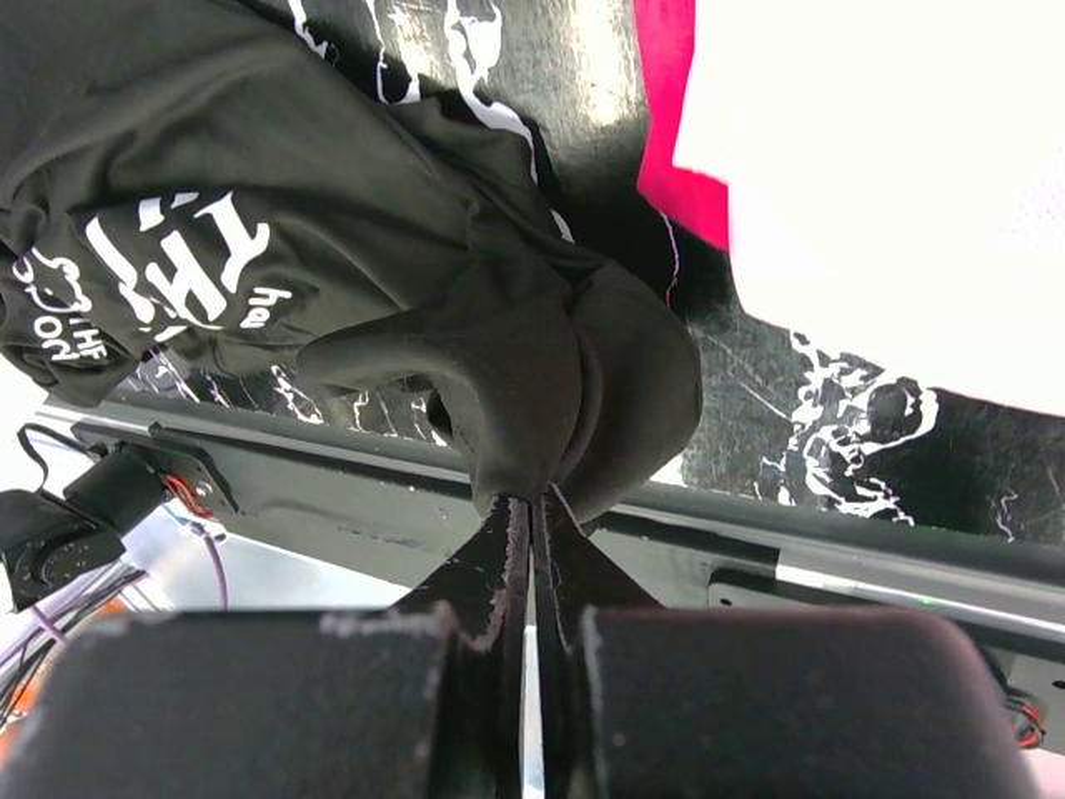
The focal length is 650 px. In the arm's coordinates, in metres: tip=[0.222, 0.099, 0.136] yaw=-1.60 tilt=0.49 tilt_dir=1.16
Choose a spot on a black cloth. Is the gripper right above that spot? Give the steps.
Black cloth: at (208, 200)
Spot straight below the gripper: (587, 409)
Error right in the picture ≈ -0.207 m
Error up in the picture ≈ 0.000 m
Picture right, in the arm's axes = (cos(yaw), sin(yaw)) = (cos(-1.60), sin(-1.60)) = (-0.029, -1.000)
Picture up, in the arm's axes = (-sin(yaw), cos(yaw)) = (1.000, -0.029)
Move = error right * picture right + error up * picture up = -0.207 * (-0.029, -1.000) + 0.000 * (1.000, -0.029) = (0.006, 0.207) m
New position = tip + move = (0.222, 0.099) + (0.006, 0.207) = (0.228, 0.306) m
Distance to move = sqrt(0.006^2 + 0.207^2) = 0.207 m
Lined up (within 0.02 m)? 0.207 >= 0.02, so no
